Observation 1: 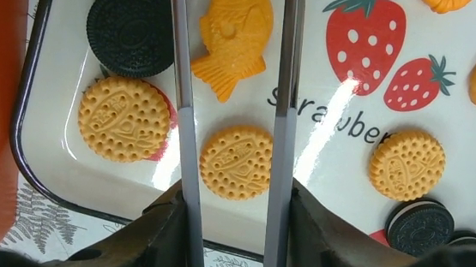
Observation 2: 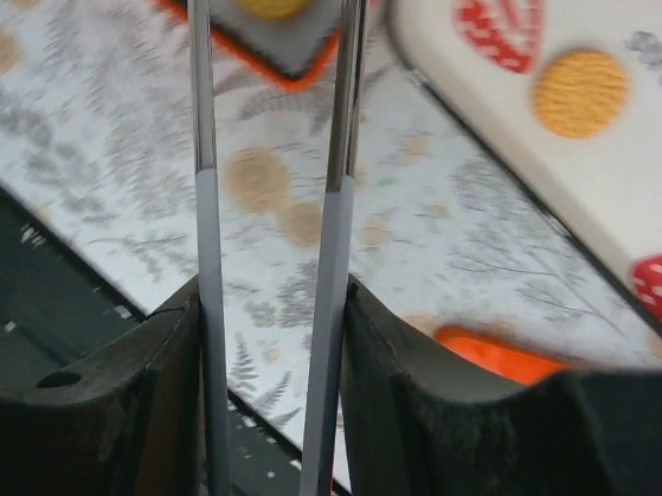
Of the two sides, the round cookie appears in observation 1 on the left.
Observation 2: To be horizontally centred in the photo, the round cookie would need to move left.
